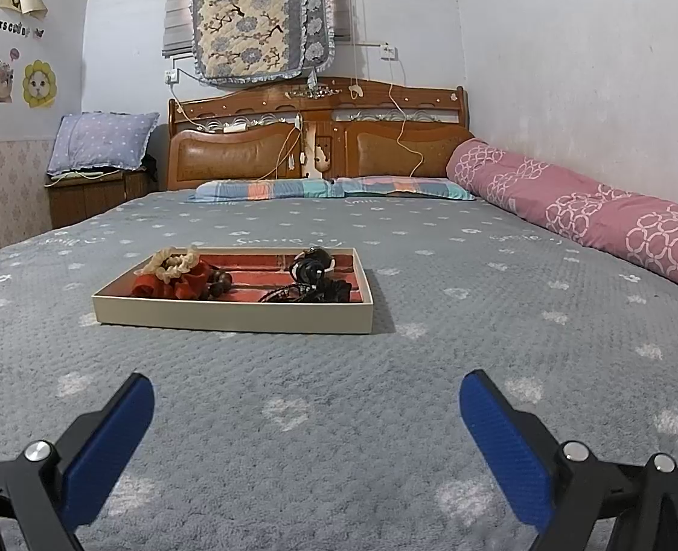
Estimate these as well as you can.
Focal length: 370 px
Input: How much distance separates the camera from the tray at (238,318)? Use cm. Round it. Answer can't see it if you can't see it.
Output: 38 centimeters
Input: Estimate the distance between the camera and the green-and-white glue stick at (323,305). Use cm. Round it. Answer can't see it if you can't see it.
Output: can't see it
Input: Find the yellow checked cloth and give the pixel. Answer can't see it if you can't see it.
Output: can't see it
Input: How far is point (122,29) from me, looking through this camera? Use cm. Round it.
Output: 176 centimeters
